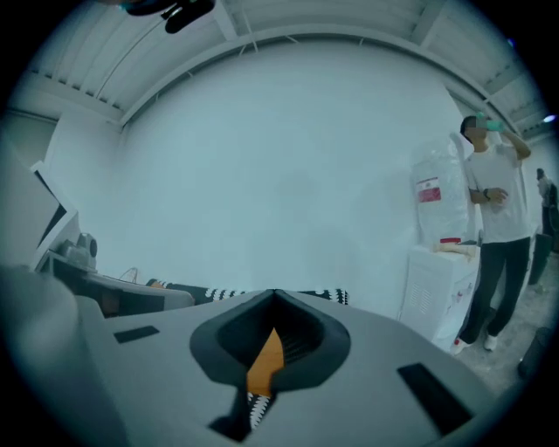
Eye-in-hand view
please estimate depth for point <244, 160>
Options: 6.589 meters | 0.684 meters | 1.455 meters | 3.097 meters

0.684 meters

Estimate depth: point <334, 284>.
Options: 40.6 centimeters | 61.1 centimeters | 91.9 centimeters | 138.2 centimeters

61.1 centimeters

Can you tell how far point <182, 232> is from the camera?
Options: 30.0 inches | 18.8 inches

30.0 inches

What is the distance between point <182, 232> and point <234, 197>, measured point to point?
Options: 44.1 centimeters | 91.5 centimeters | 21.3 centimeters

44.1 centimeters

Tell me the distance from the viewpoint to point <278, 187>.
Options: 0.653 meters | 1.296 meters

0.653 meters

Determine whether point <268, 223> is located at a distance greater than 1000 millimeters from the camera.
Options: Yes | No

No

